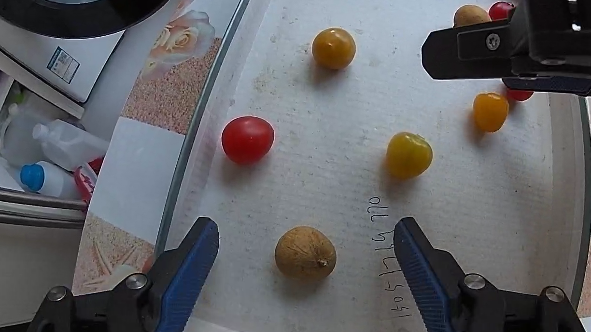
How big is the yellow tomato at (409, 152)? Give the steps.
True size: about 2.1 cm
Edge pixels: (403, 179), (414, 133)
Apparent size = sqrt((414 - 403)^2 + (179 - 133)^2) = 47 px
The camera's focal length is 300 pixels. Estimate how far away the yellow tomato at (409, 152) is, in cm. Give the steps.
Distance = focal length * true size / apparent size = 300 * 2.1 / 47 = 13.4 cm
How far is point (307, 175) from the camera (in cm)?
14.4
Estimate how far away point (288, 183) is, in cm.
14.3
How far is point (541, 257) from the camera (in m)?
0.129
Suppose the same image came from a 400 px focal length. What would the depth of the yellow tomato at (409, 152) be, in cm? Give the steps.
Distance = focal length * true size / apparent size = 400 * 2.1 / 47 = 17.9 cm
